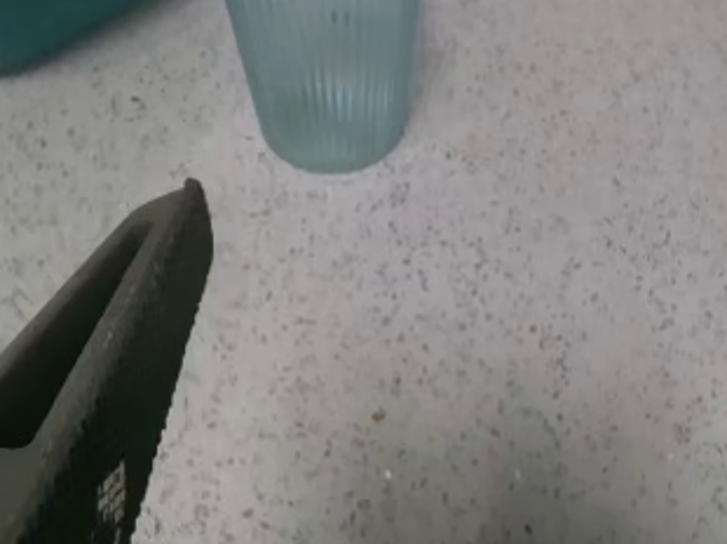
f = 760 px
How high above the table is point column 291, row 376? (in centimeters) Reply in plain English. It's 0.0 cm up.
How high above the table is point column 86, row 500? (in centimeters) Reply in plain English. Its height is 19.5 cm.
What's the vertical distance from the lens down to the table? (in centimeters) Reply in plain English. The camera is at 27.6 cm.
